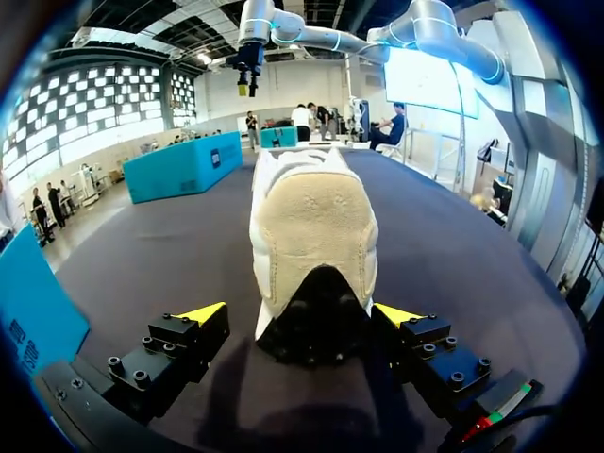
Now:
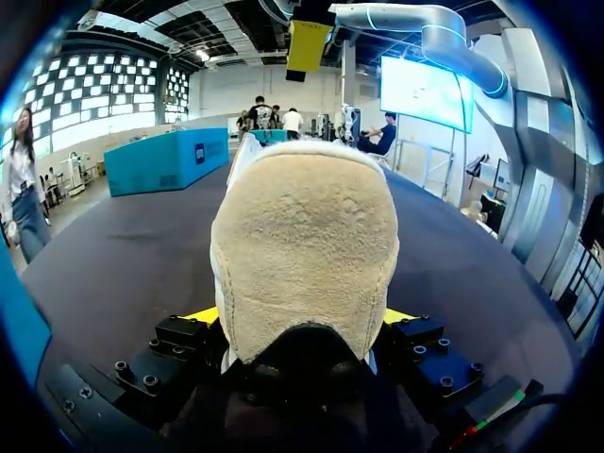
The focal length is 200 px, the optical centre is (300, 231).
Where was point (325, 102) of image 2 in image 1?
[332, 95]
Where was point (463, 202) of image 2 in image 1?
[476, 188]
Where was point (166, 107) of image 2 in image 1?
[173, 112]
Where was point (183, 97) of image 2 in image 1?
[190, 101]
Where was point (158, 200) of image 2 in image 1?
[180, 204]
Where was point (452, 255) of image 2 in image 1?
[452, 241]
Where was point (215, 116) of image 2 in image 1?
[224, 117]
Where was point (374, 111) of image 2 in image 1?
[382, 102]
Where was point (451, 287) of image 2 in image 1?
[449, 269]
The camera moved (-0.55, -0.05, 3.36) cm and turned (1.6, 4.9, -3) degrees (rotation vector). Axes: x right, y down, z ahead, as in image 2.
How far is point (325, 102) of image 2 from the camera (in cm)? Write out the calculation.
Same point in image 1: (332, 95)
Lens distortion: too large to triangulate
Estimated depth ≈ 525.5 cm
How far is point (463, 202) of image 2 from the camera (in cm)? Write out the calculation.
Same point in image 1: (476, 188)
Lens distortion: too large to triangulate
Estimated depth ≈ 224.0 cm
